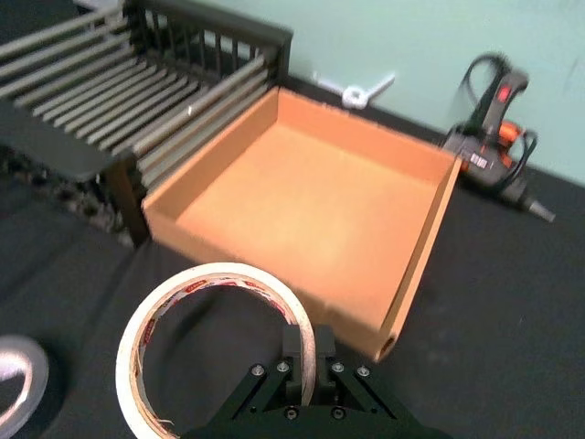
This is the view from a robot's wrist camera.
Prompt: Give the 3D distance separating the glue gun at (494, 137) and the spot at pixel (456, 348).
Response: About 20.0cm

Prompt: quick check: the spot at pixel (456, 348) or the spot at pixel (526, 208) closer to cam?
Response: The spot at pixel (456, 348)

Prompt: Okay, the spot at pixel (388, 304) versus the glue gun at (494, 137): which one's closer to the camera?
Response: The spot at pixel (388, 304)

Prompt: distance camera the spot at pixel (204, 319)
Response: About 25.2cm

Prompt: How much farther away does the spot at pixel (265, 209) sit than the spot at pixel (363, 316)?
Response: About 6.0cm

